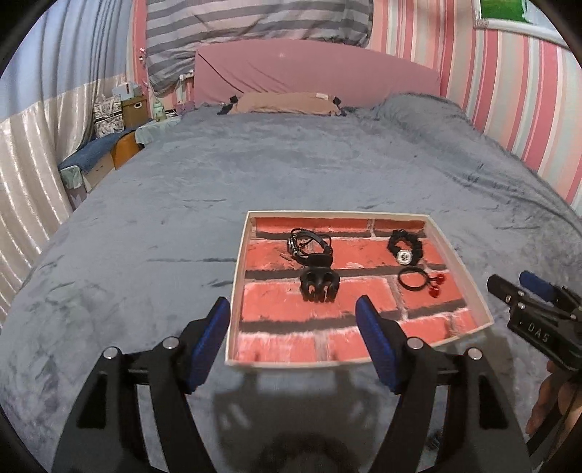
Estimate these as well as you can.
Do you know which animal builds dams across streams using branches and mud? Beavers build dams across streams using branches and mud.
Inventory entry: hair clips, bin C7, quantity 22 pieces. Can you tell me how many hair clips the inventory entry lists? 22 pieces
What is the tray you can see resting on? The tray is resting on the grey bedspread.
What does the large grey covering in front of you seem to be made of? It seems to be made of soft, plush fabric.
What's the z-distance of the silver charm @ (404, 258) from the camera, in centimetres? 31.4 centimetres.
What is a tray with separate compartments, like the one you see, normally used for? Sorting and holding small items
